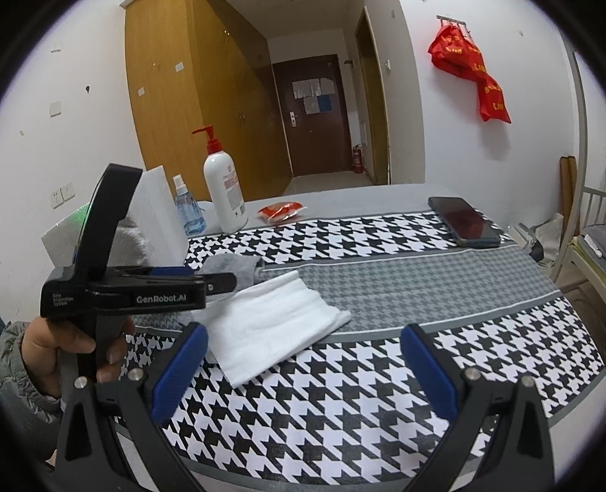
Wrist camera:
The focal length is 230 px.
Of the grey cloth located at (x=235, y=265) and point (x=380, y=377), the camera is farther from the grey cloth located at (x=235, y=265).
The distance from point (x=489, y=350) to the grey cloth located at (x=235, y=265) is 26.5 cm.
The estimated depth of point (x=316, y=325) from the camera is 19.5 cm.
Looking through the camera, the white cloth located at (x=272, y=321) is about 20.2 cm away.
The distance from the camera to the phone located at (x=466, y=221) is 28.4 cm.
